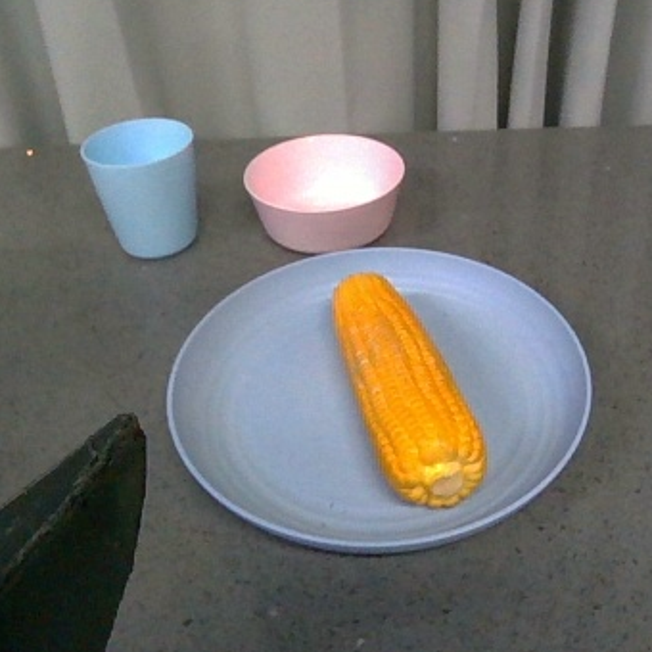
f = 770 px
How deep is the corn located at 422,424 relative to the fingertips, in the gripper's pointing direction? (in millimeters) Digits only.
190
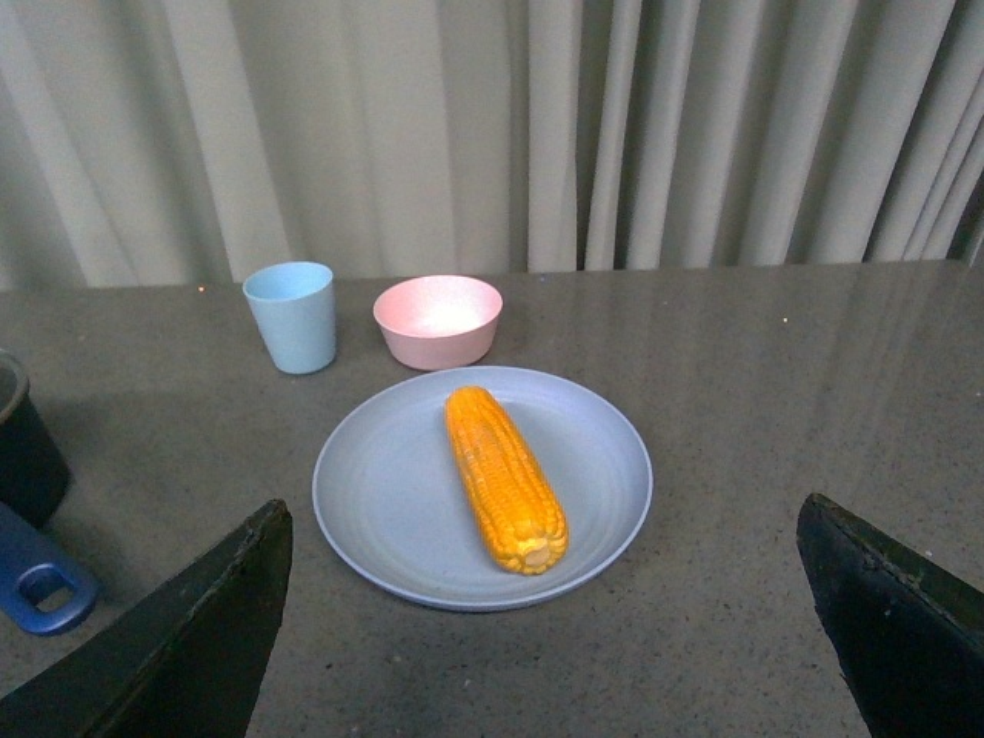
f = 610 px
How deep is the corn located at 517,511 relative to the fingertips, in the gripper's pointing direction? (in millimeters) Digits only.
188
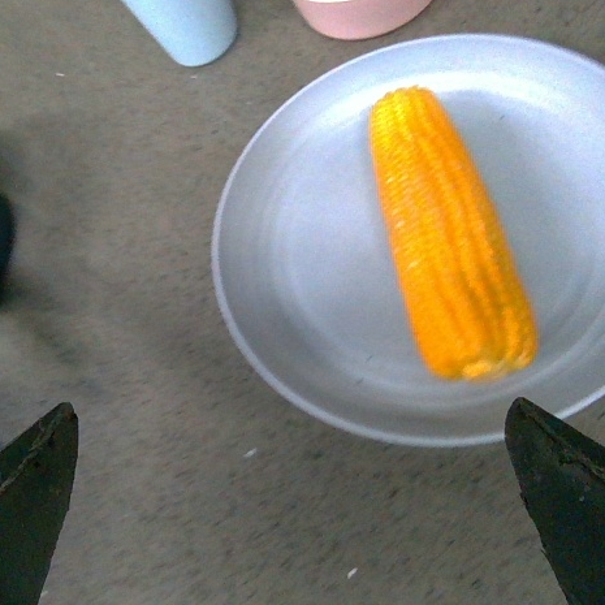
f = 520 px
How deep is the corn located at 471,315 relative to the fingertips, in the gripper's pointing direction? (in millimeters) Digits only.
104
